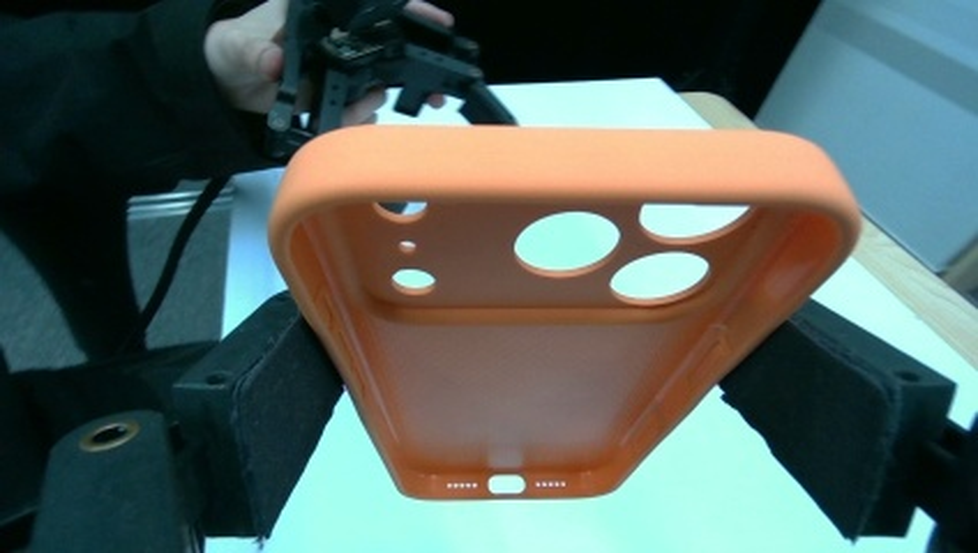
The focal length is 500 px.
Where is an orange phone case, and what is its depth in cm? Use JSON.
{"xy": [524, 372], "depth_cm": 9.9}
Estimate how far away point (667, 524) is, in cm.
26.3
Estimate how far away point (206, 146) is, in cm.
31.9
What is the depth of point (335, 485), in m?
0.260
